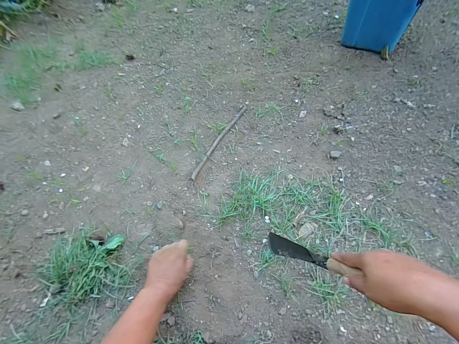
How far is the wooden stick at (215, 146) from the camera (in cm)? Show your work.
Edges: (244, 106), (190, 179)
True size ≈ 27.7 cm
Size in pixels = √((244 − 190)² + (179 − 106)²) = 91 px
Focal length ≈ 220 px
Depth = focal length × true size ÷ size in pixels = 220 × 27.7 ÷ 91 = 67.0 cm
